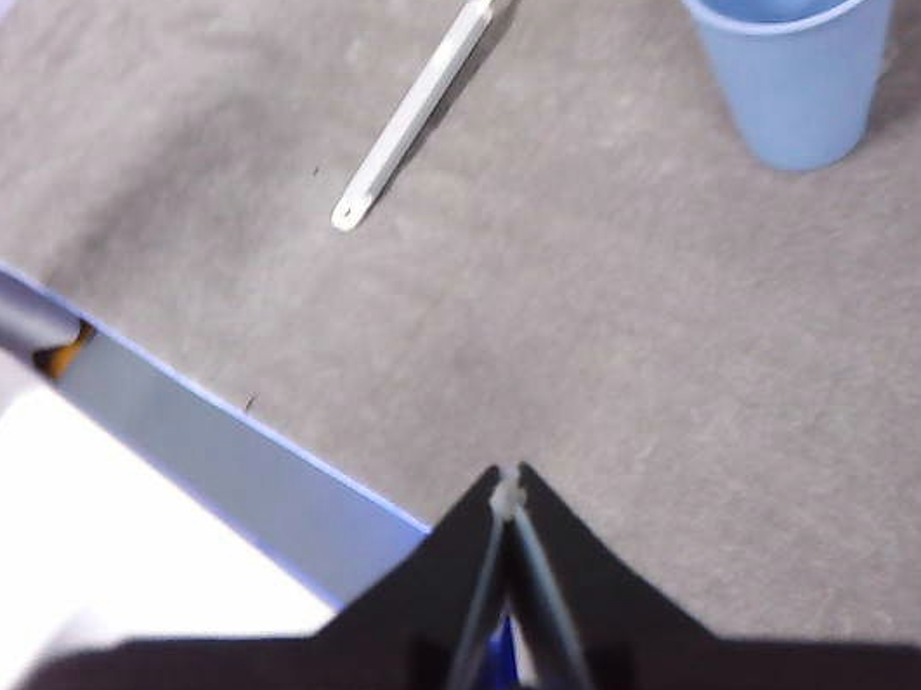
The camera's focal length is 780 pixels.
Side of the brush located at x=417, y=92 with respect to the end effector: left or right?
Answer: left
Find the gripper displacement, left-right and up-down in the camera view, that aligns it with the cup located at x=793, y=35. Use millimeters. Just the number. Count left and up as positive.
Answer: -103, 70
How far does the arm still need to advance before the fingertips are even with the cup located at x=793, y=35 in millimeters? Just the number.
Answer: 188
To point my fingers straight at the brush located at x=417, y=92, up or down in my image?
Answer: up
